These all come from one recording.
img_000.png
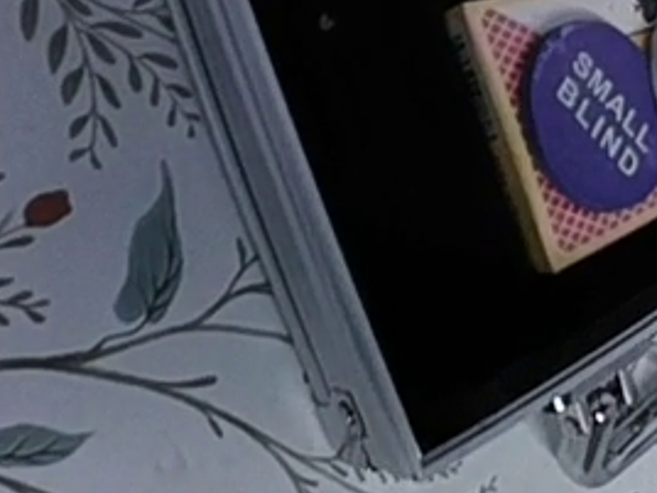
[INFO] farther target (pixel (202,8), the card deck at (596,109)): the card deck at (596,109)
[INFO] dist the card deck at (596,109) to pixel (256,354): 9.5cm
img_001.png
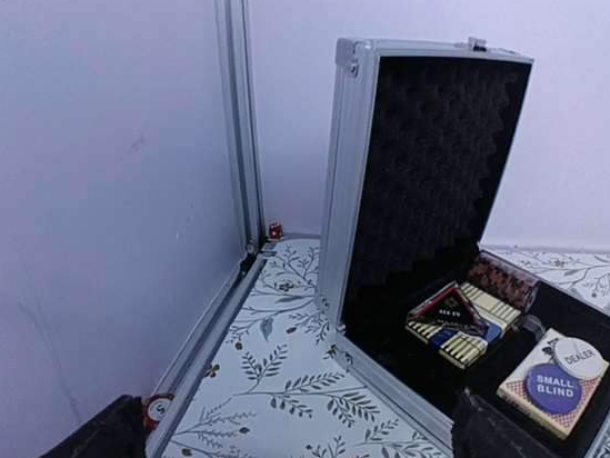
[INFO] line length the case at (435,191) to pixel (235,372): 21.6cm
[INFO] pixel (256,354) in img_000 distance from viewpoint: 17.6cm
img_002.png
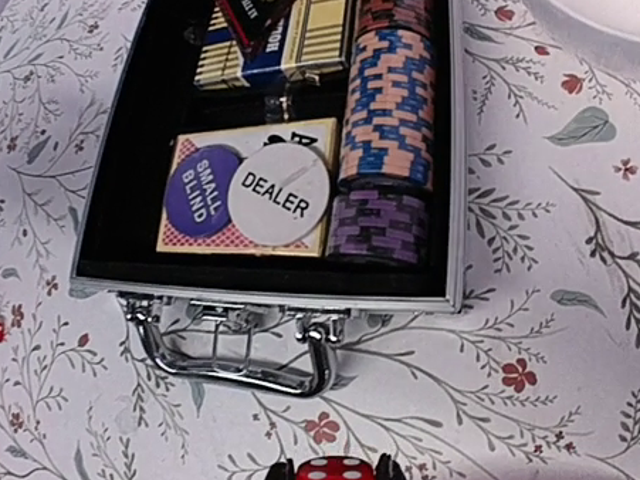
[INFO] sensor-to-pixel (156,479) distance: 22.8cm
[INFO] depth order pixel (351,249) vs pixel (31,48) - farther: pixel (31,48)
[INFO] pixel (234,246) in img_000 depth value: 17.6cm
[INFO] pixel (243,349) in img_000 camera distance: 17.5cm
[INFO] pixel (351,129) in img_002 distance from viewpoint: 19.0cm
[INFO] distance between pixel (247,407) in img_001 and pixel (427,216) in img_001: 20.6cm
